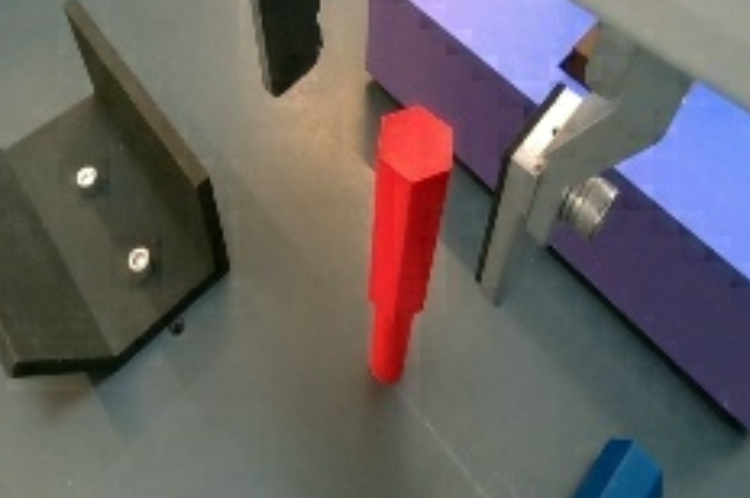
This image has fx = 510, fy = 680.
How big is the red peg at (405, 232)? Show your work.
Actual size ≈ 9.7 cm
Edge pixels: (389, 381), (420, 107)
Apparent size = √((420 - 389)² + (381 - 107)²) = 276 px
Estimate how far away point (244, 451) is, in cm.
20.0
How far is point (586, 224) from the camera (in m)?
0.115
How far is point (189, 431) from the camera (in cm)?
20.3
